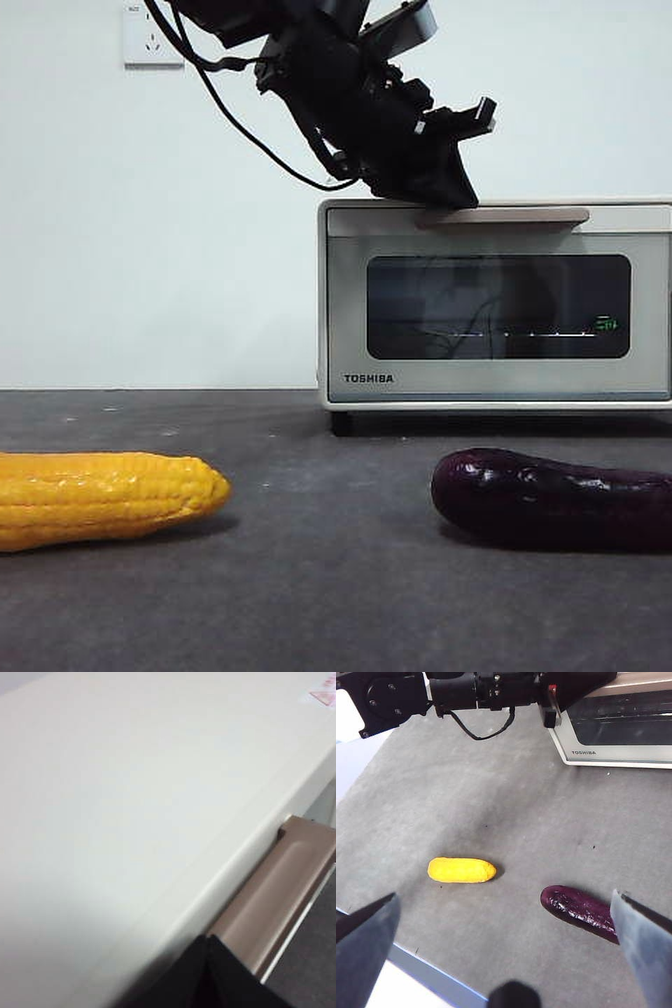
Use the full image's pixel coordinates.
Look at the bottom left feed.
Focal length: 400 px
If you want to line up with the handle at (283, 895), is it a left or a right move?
Right.
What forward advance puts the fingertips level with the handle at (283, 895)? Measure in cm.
3.7 cm.
